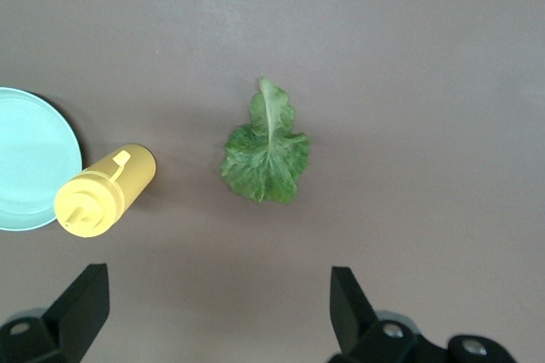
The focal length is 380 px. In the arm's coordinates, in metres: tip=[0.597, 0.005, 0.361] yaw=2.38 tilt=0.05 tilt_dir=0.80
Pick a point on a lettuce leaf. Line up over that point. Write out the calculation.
Lettuce leaf: pixel (266, 154)
Where the gripper would land: (238, 139)
Gap right in the picture ≈ 0.038 m
Gap up in the picture ≈ -0.019 m
Picture right, in the arm's axes = (cos(yaw), sin(yaw)) = (cos(2.38), sin(2.38)) = (-0.724, 0.690)
Picture up, in the arm's axes = (-sin(yaw), cos(yaw)) = (-0.690, -0.724)
Move = gap right · picture right + gap up · picture up = 0.038 · (-0.724, 0.690) + (-0.019) · (-0.690, -0.724) = (-0.014, 0.040) m
New position = tip + move = (0.597, 0.005) + (-0.014, 0.040) = (0.583, 0.045) m
Length of the move = √((-0.014)² + 0.040²) = 0.042 m
Lined up before moving (within 0.02 m)? 0.042 ≥ 0.02, so no
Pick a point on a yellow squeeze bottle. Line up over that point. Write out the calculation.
Yellow squeeze bottle: pixel (103, 192)
Where the gripper would land: (238, 139)
Gap right in the picture ≈ -0.128 m
Gap up in the picture ≈ -0.025 m
Picture right, in the arm's axes = (cos(yaw), sin(yaw)) = (cos(2.38), sin(2.38)) = (-0.724, 0.690)
Picture up, in the arm's axes = (-sin(yaw), cos(yaw)) = (-0.690, -0.724)
Move = gap right · picture right + gap up · picture up = -0.128 · (-0.724, 0.690) + (-0.025) · (-0.690, -0.724) = (0.110, -0.070) m
New position = tip + move = (0.597, 0.005) + (0.110, -0.070) = (0.707, -0.065) m
Length of the move = √(0.110² + (-0.070)²) = 0.130 m
Lined up before moving (within 0.02 m)? 0.130 ≥ 0.02, so no
